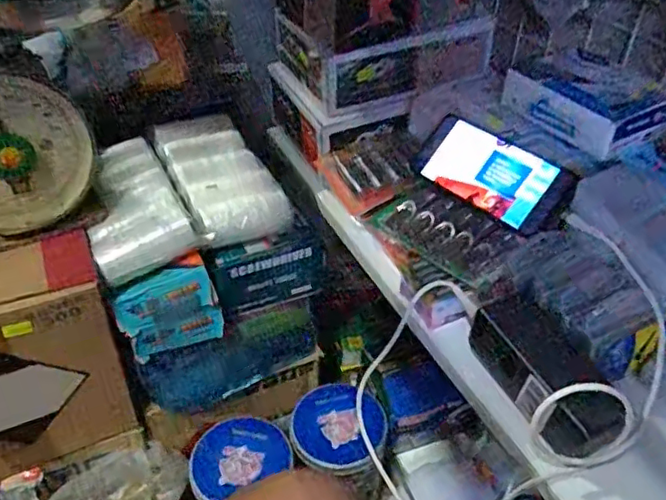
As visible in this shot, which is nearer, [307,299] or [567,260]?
[567,260]

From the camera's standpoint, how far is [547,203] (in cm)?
55.7

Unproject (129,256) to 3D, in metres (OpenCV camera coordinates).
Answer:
(-0.188, 0.006, 0.547)

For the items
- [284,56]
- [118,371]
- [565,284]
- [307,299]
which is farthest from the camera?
[284,56]

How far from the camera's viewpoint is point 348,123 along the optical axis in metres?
0.683

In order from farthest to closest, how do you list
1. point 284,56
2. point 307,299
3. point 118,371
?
point 284,56, point 307,299, point 118,371

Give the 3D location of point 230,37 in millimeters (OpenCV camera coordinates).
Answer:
(-135, -280, 779)

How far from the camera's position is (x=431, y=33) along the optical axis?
669mm

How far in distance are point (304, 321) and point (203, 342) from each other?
0.398 ft

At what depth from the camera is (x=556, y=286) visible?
51.6 cm

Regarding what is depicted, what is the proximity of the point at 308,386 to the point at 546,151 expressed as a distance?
39.2 cm

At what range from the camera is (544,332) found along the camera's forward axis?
0.496m

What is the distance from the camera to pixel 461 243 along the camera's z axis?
22.46 inches

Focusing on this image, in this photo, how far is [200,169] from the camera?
63.4 cm

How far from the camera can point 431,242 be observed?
22.79 inches

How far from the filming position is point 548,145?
596 mm

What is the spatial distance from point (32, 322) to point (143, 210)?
14.4cm

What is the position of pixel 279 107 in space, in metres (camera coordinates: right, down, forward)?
(-0.072, -0.191, 0.792)

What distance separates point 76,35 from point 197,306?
1.144ft

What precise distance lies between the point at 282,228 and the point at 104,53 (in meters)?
0.323

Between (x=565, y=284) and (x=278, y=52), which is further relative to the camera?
(x=278, y=52)

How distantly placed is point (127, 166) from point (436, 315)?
37.0cm

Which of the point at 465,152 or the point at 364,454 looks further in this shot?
the point at 364,454
